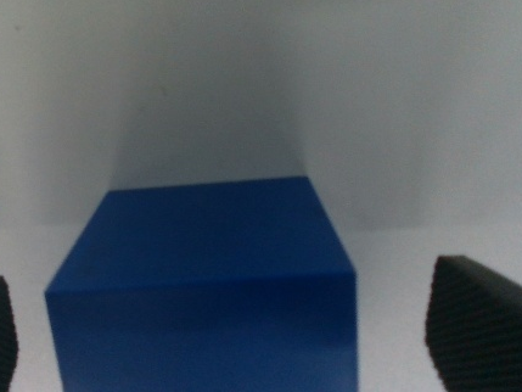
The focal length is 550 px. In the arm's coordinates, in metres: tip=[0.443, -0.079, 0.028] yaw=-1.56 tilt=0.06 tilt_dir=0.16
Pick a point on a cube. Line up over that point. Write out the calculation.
Cube: pixel (203, 285)
Going straight down, the gripper lands at: (214, 316)
Error right in the picture ≈ -0.003 m
Error up in the picture ≈ 0.011 m
Picture right, in the arm's axes = (cos(yaw), sin(yaw)) = (cos(-1.56), sin(-1.56)) = (0.011, -1.000)
Picture up, in the arm's axes = (-sin(yaw), cos(yaw)) = (1.000, 0.011)
Move = error right × picture right + error up × picture up = -0.003 × (0.011, -1.000) + 0.011 × (1.000, 0.011) = (0.011, 0.003) m
Target = tip + move = (0.443, -0.079) + (0.011, 0.003) = (0.454, -0.076) m
Length of the move = √(0.011² + 0.003²) = 0.011 m
Lined up to begin with (within 0.02 m)? 0.011 < 0.02, so yes
